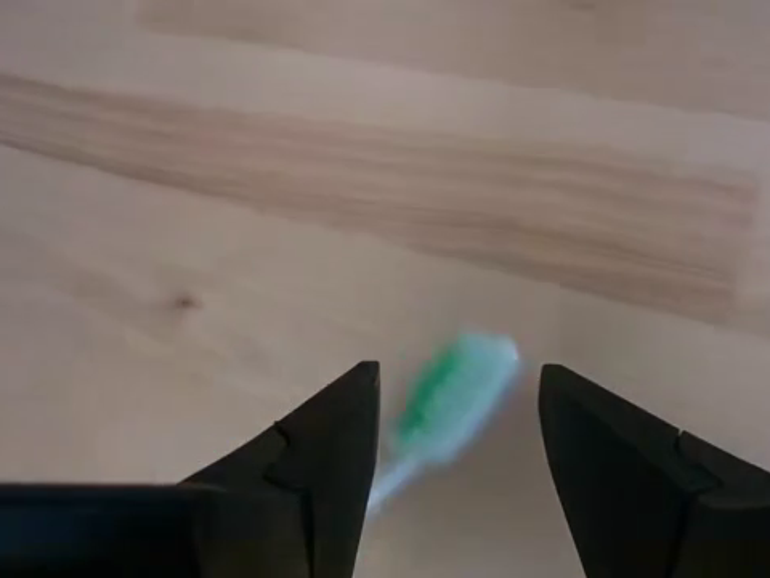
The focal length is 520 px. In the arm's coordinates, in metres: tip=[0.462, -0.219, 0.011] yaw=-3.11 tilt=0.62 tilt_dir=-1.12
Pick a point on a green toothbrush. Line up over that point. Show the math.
Green toothbrush: at (446, 403)
Going straight down, the gripper lands at: (469, 386)
Offset right in the image ≈ -0.005 m
Offset up in the image ≈ -0.004 m
Image right, in the arm's axes = (cos(yaw), sin(yaw)) = (cos(-3.11), sin(-3.11)) = (-1.000, -0.032)
Image up, in the arm's axes = (-sin(yaw), cos(yaw)) = (0.032, -1.000)
Move = offset right × image right + offset up × image up = -0.005 × (-1.000, -0.032) + (-0.004) × (0.032, -1.000) = (0.005, 0.004) m
Target = tip + move = (0.462, -0.219) + (0.005, 0.004) = (0.467, -0.215) m
Distance to move = √(0.005² + 0.004²) = 0.006 m
Lined up before the move (within 0.02 m)? 0.006 < 0.02, so yes
